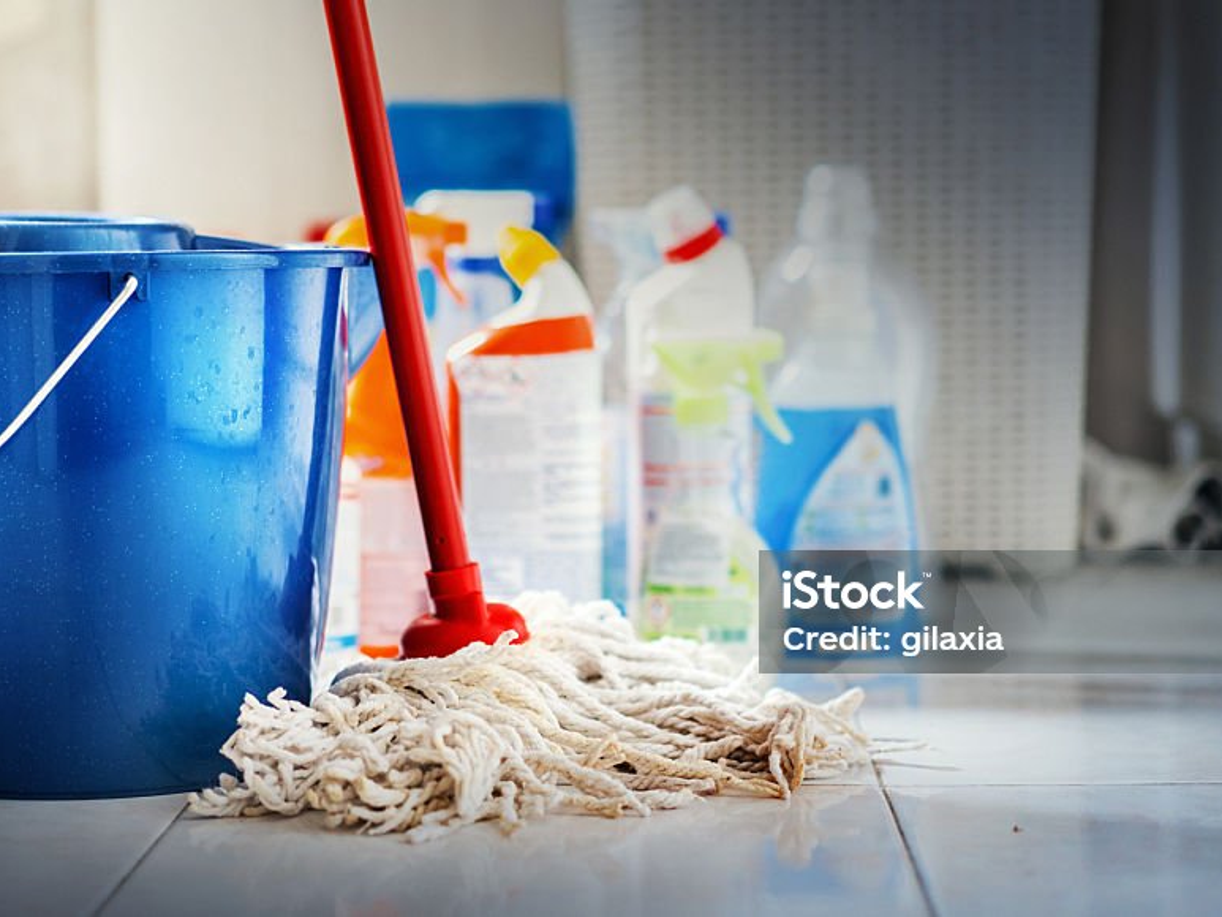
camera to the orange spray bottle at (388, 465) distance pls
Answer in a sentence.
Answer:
That's 1.66 meters.
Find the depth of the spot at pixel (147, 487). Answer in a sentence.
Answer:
I'd say 1.34 meters.
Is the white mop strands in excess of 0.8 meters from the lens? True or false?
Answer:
true
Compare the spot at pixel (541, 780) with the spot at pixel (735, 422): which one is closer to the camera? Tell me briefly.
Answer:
Closer: the spot at pixel (541, 780)
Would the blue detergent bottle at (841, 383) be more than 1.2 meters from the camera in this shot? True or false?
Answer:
true
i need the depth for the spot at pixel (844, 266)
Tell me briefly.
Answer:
Depth: 1.74 meters.
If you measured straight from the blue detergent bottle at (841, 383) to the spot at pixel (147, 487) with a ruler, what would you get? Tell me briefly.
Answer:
Somewhere around 0.54 meters.
